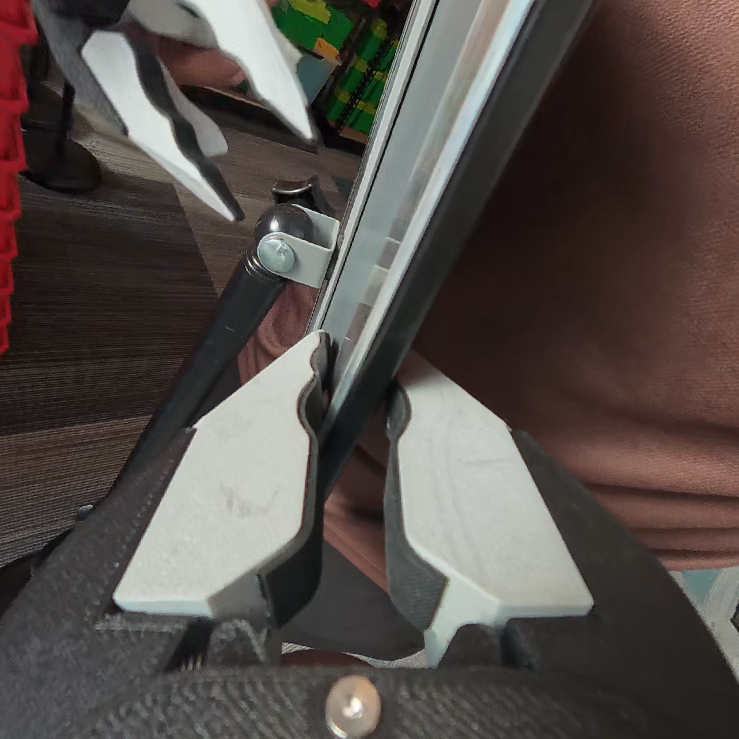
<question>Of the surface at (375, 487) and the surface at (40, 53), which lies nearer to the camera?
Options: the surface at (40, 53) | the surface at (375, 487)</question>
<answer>the surface at (375, 487)</answer>
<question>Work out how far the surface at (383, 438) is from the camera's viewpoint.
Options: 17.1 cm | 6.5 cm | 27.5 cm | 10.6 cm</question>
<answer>27.5 cm</answer>
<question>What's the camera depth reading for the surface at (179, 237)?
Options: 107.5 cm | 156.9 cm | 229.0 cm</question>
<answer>156.9 cm</answer>
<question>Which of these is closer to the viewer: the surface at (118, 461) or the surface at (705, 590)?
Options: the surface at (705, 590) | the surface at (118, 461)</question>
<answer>the surface at (118, 461)</answer>
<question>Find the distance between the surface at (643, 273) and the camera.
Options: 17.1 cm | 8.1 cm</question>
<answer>17.1 cm</answer>
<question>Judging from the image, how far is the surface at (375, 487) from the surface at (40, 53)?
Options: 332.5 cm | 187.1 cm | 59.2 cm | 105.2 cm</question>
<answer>187.1 cm</answer>
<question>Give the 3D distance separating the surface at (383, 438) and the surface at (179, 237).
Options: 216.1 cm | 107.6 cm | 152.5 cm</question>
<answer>152.5 cm</answer>
